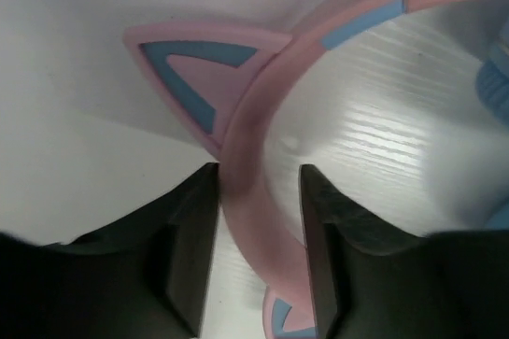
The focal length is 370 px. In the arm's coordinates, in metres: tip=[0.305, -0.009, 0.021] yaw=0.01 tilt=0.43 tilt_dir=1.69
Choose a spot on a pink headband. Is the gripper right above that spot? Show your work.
Pink headband: pixel (244, 90)
Spot straight below the gripper: (258, 170)
Error right in the picture ≈ -0.003 m
Error up in the picture ≈ 0.040 m
Picture right, in the arm's axes = (cos(yaw), sin(yaw)) = (cos(0.01), sin(0.01)) = (1.000, 0.010)
Picture up, in the arm's axes = (-sin(yaw), cos(yaw)) = (-0.010, 1.000)
Move = error right × picture right + error up × picture up = -0.003 × (1.000, 0.010) + 0.040 × (-0.010, 1.000) = (-0.003, 0.040) m
New position = tip + move = (0.305, -0.009) + (-0.003, 0.040) = (0.302, 0.031) m
Length of the move = √((-0.003)² + 0.040²) = 0.040 m
Lined up (within 0.02 m)? 0.040 ≥ 0.02, so no
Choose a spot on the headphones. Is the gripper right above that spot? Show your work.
Headphones: pixel (225, 76)
Spot straight below the gripper: (258, 170)
Error right in the picture ≈ -0.009 m
Error up in the picture ≈ 0.044 m
Picture right, in the arm's axes = (cos(yaw), sin(yaw)) = (cos(0.01), sin(0.01)) = (1.000, 0.010)
Picture up, in the arm's axes = (-sin(yaw), cos(yaw)) = (-0.010, 1.000)
Move = error right × picture right + error up × picture up = -0.009 × (1.000, 0.010) + 0.044 × (-0.010, 1.000) = (-0.009, 0.044) m
New position = tip + move = (0.305, -0.009) + (-0.009, 0.044) = (0.296, 0.035) m
Length of the move = √((-0.009)² + 0.044²) = 0.045 m
Lined up (within 0.02 m)? 0.045 ≥ 0.02, so no
